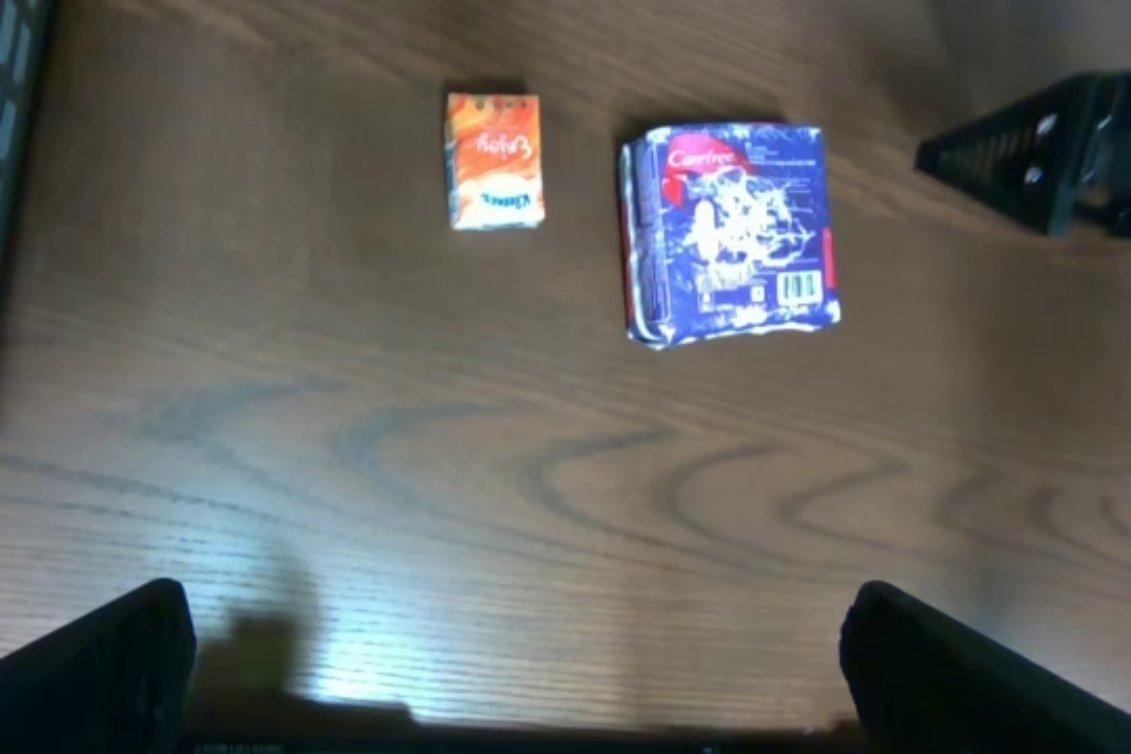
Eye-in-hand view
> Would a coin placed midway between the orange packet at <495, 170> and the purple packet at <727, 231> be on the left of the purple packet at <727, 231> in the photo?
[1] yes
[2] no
1
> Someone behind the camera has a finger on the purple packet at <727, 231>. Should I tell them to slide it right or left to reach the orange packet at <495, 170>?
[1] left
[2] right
1
